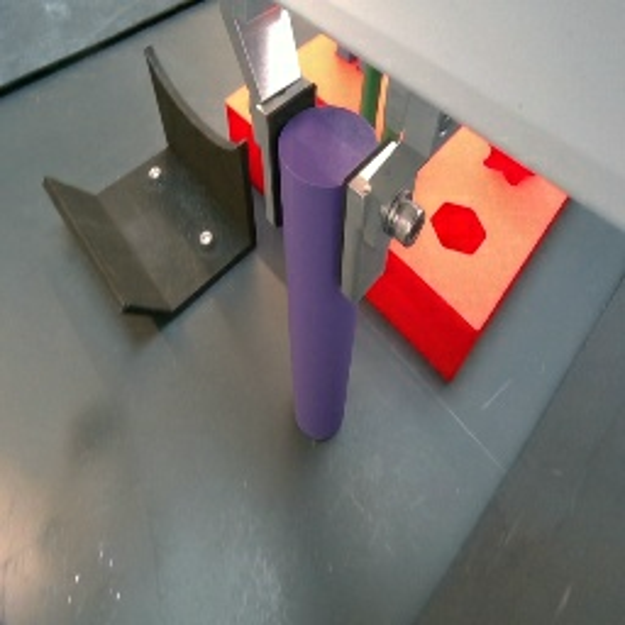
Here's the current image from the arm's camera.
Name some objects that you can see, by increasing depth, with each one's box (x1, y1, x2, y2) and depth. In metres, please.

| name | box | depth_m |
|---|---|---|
| red block with holes | [369, 129, 566, 381] | 0.252 |
| black plastic bracket | [44, 49, 256, 315] | 0.300 |

